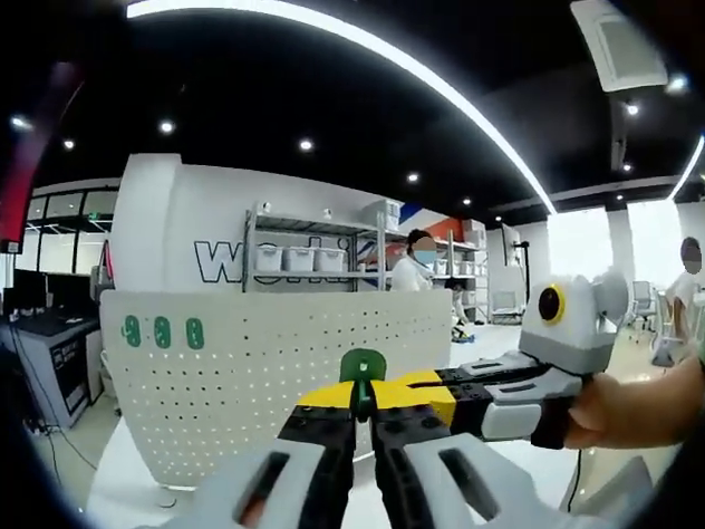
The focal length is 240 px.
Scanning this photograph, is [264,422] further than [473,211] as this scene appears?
No

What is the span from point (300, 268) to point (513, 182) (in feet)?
12.874

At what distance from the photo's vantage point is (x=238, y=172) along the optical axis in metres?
2.512

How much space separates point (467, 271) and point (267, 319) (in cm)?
411.7

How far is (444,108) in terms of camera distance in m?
2.058

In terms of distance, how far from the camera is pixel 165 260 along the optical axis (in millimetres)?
1961

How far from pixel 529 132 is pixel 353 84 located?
7.585ft

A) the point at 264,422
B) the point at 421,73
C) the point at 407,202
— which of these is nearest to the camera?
the point at 264,422

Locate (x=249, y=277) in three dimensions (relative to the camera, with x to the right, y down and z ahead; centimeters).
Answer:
(-92.4, 11.0, 196.7)

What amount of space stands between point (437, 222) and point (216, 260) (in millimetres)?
3927

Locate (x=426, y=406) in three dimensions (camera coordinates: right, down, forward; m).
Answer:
(0.027, 0.051, 0.071)

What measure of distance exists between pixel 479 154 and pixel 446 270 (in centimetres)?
190.9

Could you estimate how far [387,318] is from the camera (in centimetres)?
44.0

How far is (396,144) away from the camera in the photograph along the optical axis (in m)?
2.805

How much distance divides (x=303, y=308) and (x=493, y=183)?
173.38 inches

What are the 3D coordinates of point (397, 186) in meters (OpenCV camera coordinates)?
(0.758, -1.316, 3.794)

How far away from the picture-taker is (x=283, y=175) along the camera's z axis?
9.364 feet

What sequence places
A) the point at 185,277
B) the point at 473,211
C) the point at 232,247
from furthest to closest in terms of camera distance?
the point at 473,211
the point at 232,247
the point at 185,277

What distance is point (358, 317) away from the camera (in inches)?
16.01

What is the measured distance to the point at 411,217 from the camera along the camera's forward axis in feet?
13.256

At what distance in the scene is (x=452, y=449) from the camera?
0.045m

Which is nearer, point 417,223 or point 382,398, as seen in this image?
point 382,398

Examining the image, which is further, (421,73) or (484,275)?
(484,275)
